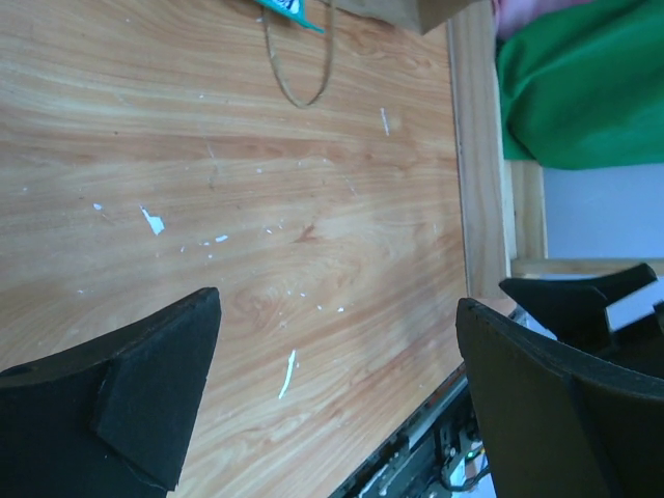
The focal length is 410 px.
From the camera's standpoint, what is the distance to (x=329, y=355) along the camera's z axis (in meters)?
0.317

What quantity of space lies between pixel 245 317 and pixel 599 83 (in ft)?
1.709

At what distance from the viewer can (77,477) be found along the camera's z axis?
7.3 cm

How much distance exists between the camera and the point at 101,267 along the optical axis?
0.190m

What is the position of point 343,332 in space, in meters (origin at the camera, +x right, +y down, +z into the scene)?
(0.005, 0.065, 0.332)

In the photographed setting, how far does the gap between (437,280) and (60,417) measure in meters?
0.435

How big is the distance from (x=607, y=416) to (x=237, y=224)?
0.720ft

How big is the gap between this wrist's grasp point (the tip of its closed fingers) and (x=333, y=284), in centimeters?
17.5

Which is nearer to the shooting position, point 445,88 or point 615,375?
point 615,375

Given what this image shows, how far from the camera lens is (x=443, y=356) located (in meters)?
0.480

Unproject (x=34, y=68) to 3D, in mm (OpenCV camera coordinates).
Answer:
(-129, -78, 171)

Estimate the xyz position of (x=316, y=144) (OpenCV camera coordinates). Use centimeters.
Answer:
(-1.6, -8.3, 31.2)

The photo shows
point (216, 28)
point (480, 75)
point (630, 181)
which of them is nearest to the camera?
point (216, 28)

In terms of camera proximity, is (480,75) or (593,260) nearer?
(480,75)

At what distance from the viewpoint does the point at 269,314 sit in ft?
0.887

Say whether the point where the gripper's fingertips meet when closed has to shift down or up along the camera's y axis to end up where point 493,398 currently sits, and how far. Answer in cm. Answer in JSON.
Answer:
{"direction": "down", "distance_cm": 2.2}

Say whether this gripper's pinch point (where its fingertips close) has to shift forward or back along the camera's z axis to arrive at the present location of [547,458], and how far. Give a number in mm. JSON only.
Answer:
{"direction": "back", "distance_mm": 65}

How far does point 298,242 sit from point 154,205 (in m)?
0.108

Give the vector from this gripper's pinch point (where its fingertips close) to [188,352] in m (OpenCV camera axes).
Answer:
(-0.044, 0.011, -0.030)

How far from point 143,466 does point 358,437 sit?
279mm

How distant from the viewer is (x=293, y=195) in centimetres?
29.1

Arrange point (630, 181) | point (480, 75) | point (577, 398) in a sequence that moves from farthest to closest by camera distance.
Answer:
point (630, 181)
point (480, 75)
point (577, 398)

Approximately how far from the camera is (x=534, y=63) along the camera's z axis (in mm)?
477

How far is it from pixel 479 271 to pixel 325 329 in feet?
0.951

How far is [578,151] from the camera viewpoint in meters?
0.585

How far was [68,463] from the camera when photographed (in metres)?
0.070

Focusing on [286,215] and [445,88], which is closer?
[286,215]
